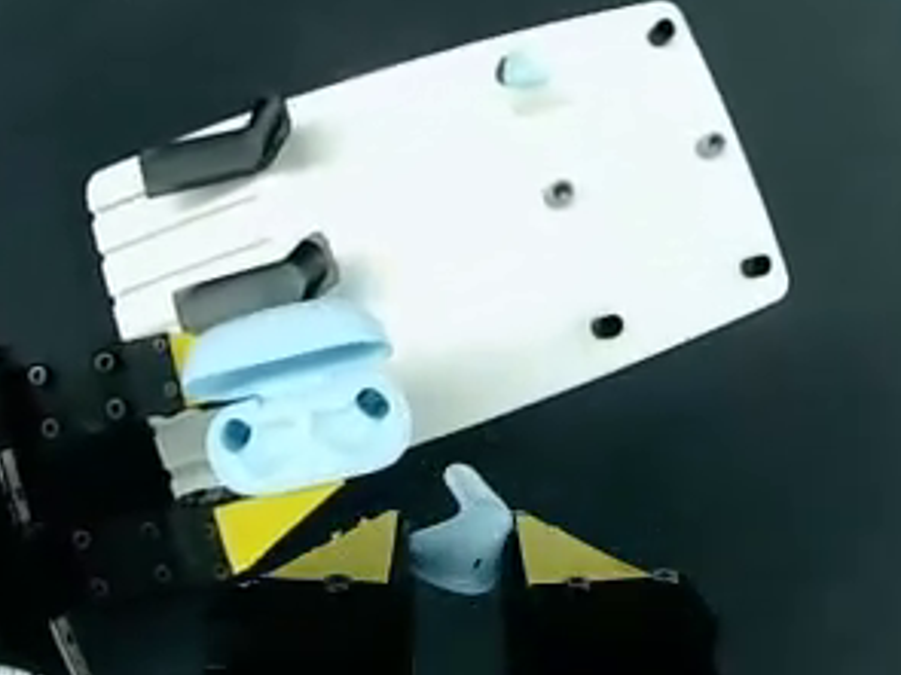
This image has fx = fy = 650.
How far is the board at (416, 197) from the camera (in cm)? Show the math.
True size ~ 15.9 cm
Edges: (373, 73), (494, 416)
Apparent size = sqrt((494 - 373)**2 + (416 - 73)**2) = 364 px
Depth = focal length * true size / apparent size = 650 * 15.9 / 364 = 28.4 cm
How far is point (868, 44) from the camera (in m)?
0.31
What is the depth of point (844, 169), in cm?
30.2
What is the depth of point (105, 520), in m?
0.14
